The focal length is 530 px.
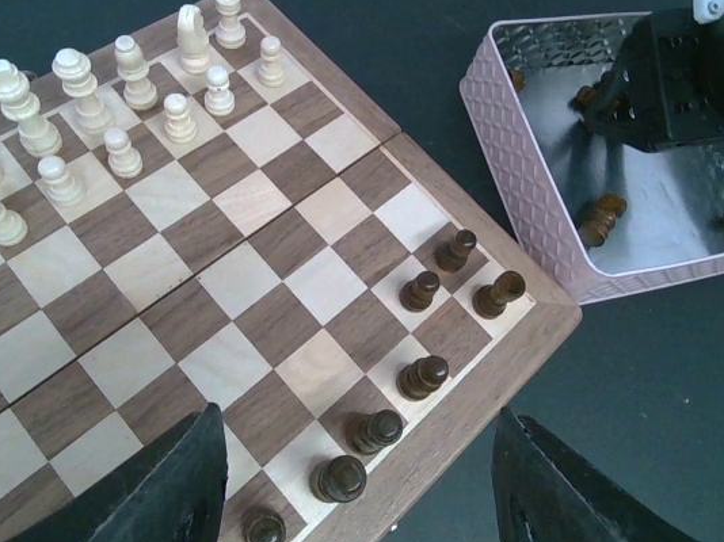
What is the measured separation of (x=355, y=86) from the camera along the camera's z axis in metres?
0.311

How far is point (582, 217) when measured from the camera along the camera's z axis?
33.4cm

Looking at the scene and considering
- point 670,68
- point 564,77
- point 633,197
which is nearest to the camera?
point 670,68

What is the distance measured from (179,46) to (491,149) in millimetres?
191

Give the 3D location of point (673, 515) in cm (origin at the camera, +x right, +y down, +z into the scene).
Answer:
(16.0, 12.6, 27.5)

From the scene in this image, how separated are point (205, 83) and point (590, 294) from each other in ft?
0.799

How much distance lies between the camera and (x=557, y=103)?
0.365 metres

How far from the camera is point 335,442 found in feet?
0.775

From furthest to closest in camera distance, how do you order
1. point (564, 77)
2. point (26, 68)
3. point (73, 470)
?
point (564, 77) → point (26, 68) → point (73, 470)

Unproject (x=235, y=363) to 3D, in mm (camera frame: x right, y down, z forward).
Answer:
(-57, 42, 241)

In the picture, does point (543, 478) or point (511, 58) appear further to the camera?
point (511, 58)

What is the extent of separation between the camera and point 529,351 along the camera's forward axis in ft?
0.882

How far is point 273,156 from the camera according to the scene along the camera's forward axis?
283mm

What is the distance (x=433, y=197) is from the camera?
29.1 centimetres

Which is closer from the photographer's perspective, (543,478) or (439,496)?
(543,478)

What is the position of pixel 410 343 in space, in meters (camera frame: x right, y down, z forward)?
(0.023, 0.035, 0.259)

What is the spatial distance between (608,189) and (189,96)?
26.5 centimetres

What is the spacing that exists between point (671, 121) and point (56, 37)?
0.351 m

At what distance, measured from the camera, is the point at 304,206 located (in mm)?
275

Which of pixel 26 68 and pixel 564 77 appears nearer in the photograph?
pixel 26 68

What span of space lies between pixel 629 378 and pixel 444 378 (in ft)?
0.478

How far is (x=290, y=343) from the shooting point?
24.8cm

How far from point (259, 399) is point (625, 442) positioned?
0.640 ft
